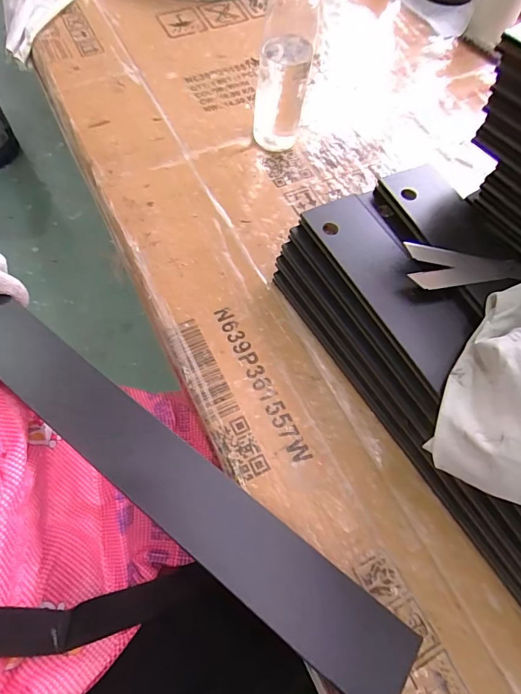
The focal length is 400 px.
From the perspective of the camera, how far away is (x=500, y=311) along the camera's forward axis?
0.312 meters

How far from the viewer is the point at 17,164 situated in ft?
4.578

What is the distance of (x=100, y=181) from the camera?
458 millimetres

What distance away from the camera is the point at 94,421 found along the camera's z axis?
1.113ft

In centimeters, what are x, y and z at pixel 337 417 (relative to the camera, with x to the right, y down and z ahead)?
(6.7, 6.3, 36.1)

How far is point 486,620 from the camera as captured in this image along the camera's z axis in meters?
0.299

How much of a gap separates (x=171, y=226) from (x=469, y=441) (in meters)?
0.346

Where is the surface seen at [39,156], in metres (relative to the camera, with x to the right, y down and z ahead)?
(-0.804, -0.687, 1.447)

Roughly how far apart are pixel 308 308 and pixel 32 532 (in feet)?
1.018

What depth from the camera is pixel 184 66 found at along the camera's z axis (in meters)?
0.541

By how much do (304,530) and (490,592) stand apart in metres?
0.144

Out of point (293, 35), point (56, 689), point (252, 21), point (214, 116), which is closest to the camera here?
point (56, 689)

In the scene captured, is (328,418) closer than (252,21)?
Yes

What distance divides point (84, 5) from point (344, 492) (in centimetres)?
72.6

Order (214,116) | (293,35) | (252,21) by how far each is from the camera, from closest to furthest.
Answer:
(293,35) → (214,116) → (252,21)

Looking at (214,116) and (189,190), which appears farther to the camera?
(214,116)

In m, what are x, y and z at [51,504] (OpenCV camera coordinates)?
(-0.194, 0.146, 0.359)

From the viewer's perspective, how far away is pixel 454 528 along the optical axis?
329mm

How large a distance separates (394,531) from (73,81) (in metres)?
0.638

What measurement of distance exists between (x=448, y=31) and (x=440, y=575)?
0.698 m

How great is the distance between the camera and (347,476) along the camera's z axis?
34.0cm

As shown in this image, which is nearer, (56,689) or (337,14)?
(56,689)

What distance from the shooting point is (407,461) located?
0.351 metres
